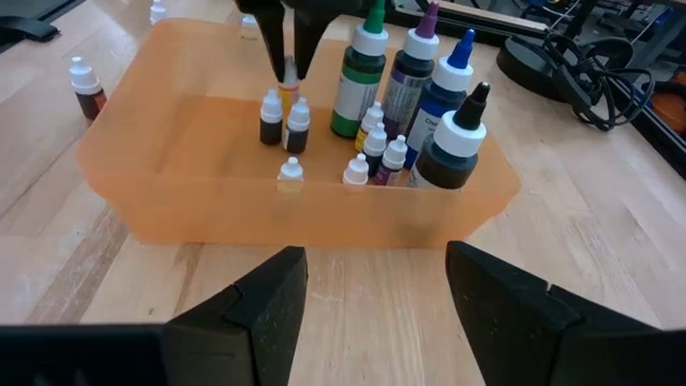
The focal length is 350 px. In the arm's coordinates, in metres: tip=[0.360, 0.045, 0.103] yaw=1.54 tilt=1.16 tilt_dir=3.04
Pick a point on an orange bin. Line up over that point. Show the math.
Orange bin: pixel (215, 204)
Going straight down, the gripper lands at: (330, 373)
Offset right in the image ≈ -0.072 m
Offset up in the image ≈ 0.067 m
Image right, in the arm's axes = (cos(yaw), sin(yaw)) = (cos(1.54), sin(1.54)) = (0.031, 1.000)
Image up, in the arm's axes = (-sin(yaw), cos(yaw)) = (-1.000, 0.031)
Move = offset right × image right + offset up × image up = -0.072 × (0.031, 1.000) + 0.067 × (-1.000, 0.031) = (-0.069, -0.070) m
Target = tip + move = (0.360, 0.045) + (-0.069, -0.070) = (0.291, -0.025) m
Length of the move = √((-0.069)² + (-0.070)²) = 0.098 m
Lined up already (within 0.02 m)? 0.098 ≥ 0.02, so no
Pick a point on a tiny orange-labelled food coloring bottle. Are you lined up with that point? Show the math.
Tiny orange-labelled food coloring bottle: pixel (291, 73)
Going straight down, the gripper lands at: (330, 373)
Offset right in the image ≈ -0.048 m
Offset up in the image ≈ 0.203 m
Image right, in the arm's axes = (cos(yaw), sin(yaw)) = (cos(1.54), sin(1.54)) = (0.031, 1.000)
Image up, in the arm's axes = (-sin(yaw), cos(yaw)) = (-1.000, 0.031)
Move = offset right × image right + offset up × image up = -0.048 × (0.031, 1.000) + 0.203 × (-1.000, 0.031) = (-0.204, -0.042) m
Target = tip + move = (0.360, 0.045) + (-0.204, -0.042) = (0.156, 0.003) m
Length of the move = √((-0.204)² + (-0.042)²) = 0.208 m
Lined up (within 0.02 m)? 0.208 ≥ 0.02, so no
